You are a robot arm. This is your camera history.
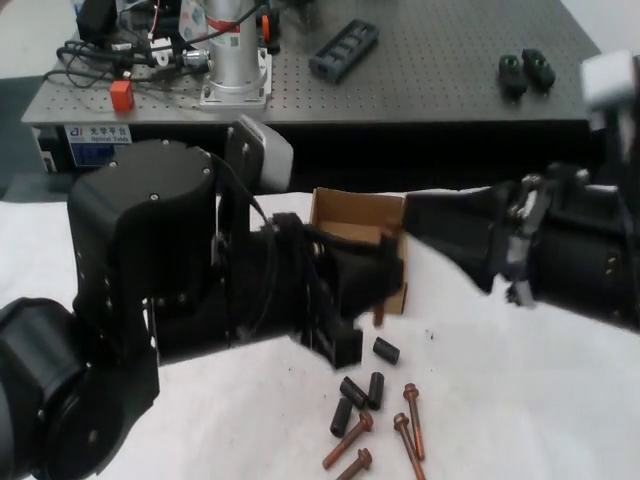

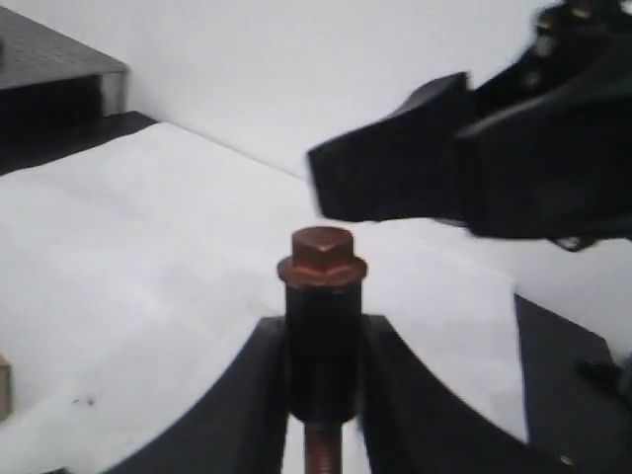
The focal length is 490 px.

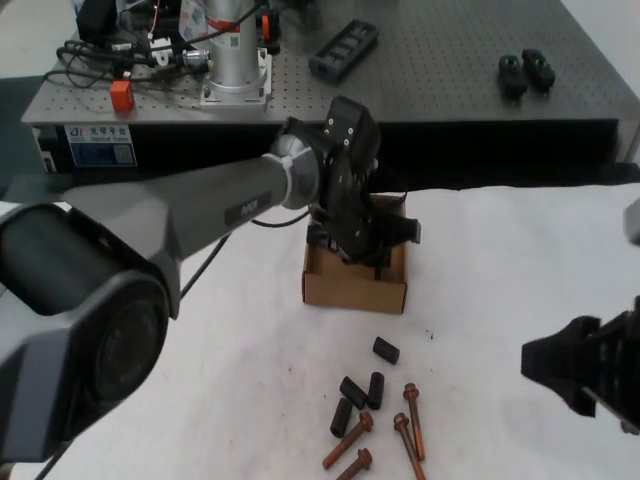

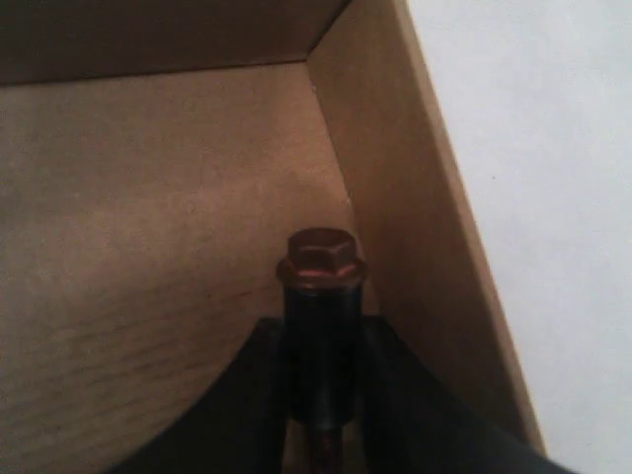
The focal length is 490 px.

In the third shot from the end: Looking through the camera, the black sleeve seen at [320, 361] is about 4.1 inches away.
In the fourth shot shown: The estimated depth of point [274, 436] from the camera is 3.6 inches.
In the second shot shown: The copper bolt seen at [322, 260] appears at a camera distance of 4.0 inches.
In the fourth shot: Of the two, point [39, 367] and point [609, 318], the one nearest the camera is point [39, 367].
